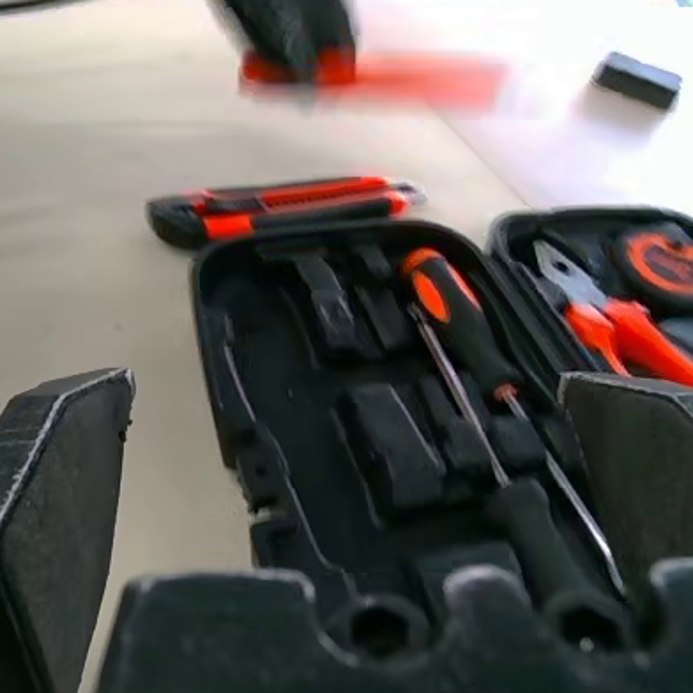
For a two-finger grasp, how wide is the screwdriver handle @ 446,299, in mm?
roughly 22 mm
